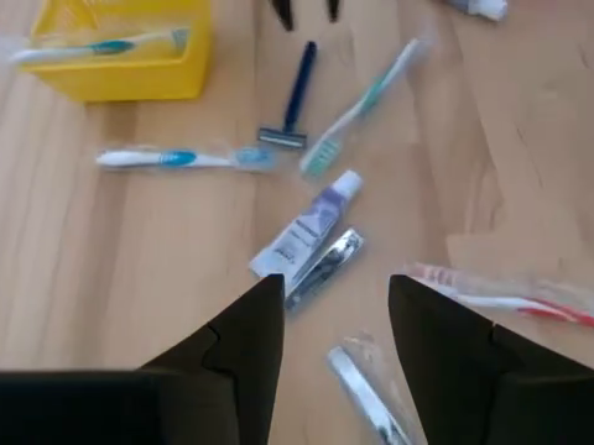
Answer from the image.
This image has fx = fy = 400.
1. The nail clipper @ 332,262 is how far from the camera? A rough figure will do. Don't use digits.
Twenty-eight centimetres
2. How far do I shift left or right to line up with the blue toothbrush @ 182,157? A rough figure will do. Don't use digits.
Eleven centimetres to the left
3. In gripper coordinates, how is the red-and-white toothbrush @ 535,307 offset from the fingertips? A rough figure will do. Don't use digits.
Fourteen centimetres to the right, eight centimetres down and twelve centimetres forward
